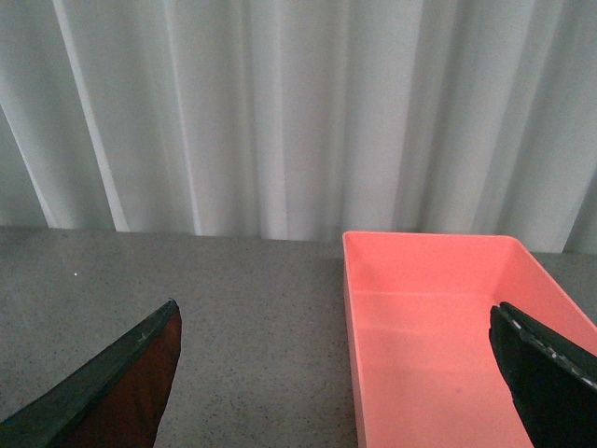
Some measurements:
| the bin at x=438, y=328 L/R of the gripper | right |
| Vertical fingertip aim correction toward the bin at x=438, y=328 (wrist cam) | down |
